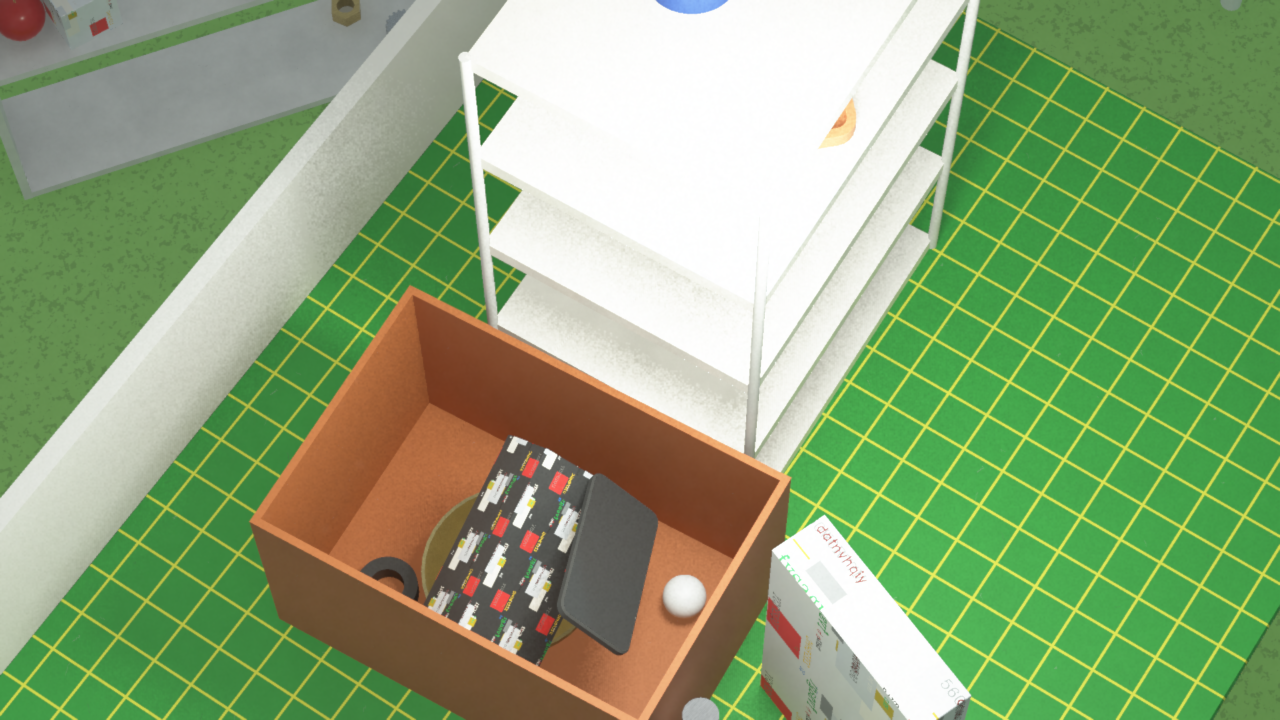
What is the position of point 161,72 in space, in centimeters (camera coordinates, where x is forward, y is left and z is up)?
(397.6, 65.1, 39.1)

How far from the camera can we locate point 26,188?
3877 millimetres

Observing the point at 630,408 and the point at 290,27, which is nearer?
the point at 630,408

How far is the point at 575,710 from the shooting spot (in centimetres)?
243.0

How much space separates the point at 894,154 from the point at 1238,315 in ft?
1.53

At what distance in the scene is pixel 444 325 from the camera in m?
2.59

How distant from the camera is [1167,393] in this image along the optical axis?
2765 mm

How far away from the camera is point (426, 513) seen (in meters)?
2.71

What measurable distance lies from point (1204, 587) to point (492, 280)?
2.344ft

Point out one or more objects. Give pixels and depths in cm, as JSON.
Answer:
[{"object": "box", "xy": [514, 551], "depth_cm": 249.9}, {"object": "ball", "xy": [684, 596], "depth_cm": 262.9}]

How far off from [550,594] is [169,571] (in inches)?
15.25

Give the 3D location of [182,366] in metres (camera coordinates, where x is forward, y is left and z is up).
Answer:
(2.642, 0.414, -0.006)

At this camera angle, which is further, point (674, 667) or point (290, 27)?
point (290, 27)

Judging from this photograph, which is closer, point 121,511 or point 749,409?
point 749,409

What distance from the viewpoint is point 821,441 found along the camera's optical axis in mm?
2743

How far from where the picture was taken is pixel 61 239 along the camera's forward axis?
387.3 centimetres

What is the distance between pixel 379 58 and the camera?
2.70 m

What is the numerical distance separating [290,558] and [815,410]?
53.8 cm
